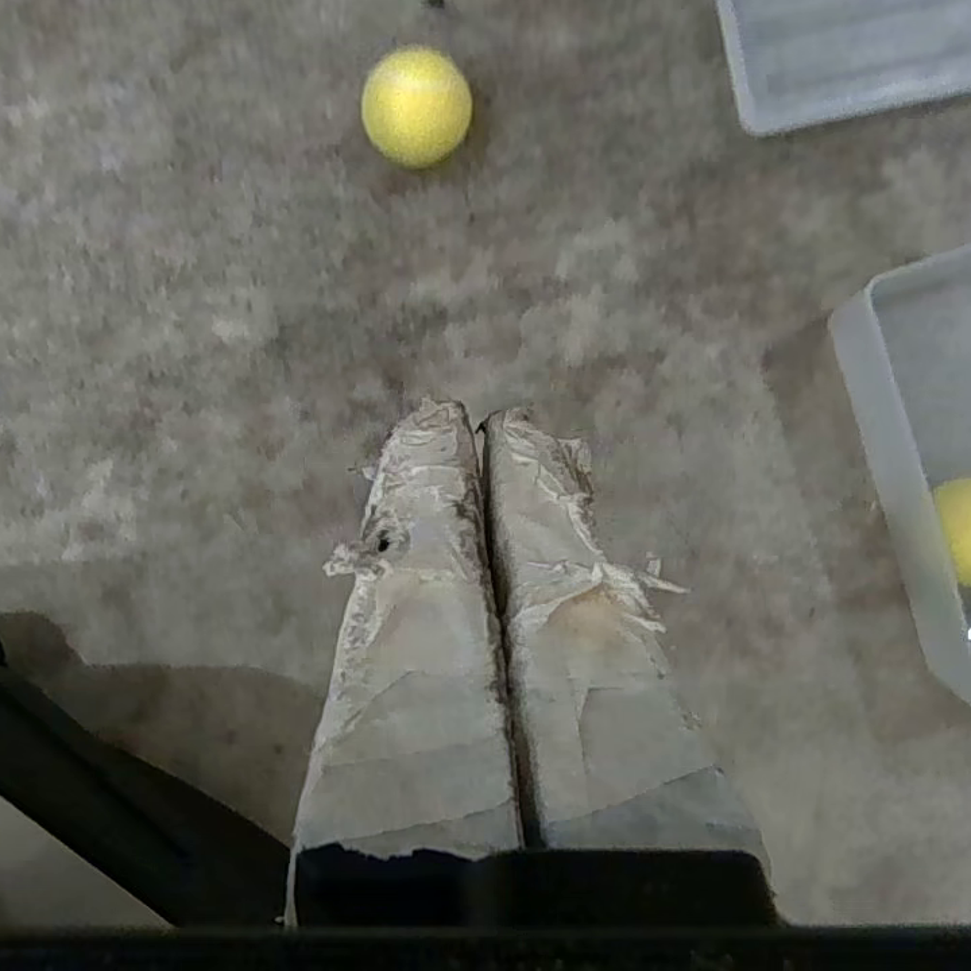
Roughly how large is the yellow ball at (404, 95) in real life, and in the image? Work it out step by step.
Physical span ≈ 6.6 cm
Endpoints: (375, 66), (456, 146)
Span in pixels = √((456 - 375)² + (146 - 66)²) = 114 px
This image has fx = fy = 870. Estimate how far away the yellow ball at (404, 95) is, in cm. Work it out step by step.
Depth = focal length · physical span / span in pixels = 870 · 6.6 / 114 = 50.4 cm
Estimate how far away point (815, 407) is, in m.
0.549
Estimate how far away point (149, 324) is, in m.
0.577
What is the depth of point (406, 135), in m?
0.515
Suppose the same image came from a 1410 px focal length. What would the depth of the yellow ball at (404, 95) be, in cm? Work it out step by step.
Depth = focal length · physical span / span in pixels = 1410 · 6.6 / 114 = 81.6 cm
